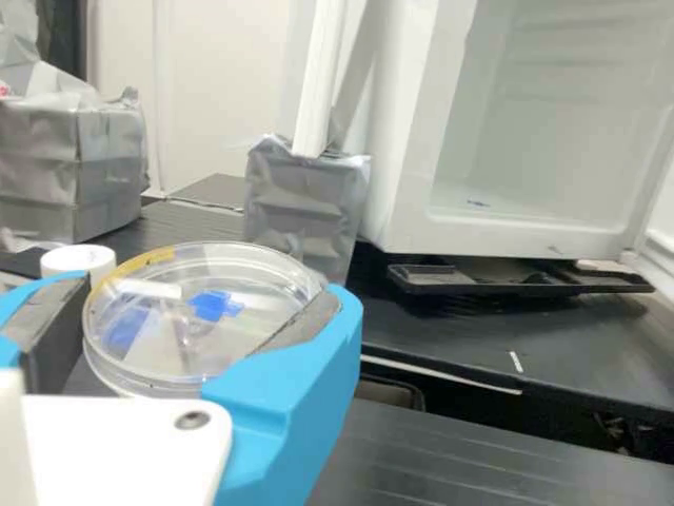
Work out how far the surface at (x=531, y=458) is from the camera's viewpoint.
I'd estimate 22 cm.
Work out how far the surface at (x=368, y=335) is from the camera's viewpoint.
I'd estimate 33 cm.
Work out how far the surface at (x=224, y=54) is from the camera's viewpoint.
I'd estimate 104 cm.
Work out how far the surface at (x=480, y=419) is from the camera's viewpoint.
I'd estimate 31 cm.
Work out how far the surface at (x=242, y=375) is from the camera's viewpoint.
I'd estimate 8 cm.
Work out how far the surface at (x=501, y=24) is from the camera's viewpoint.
I'd estimate 68 cm.
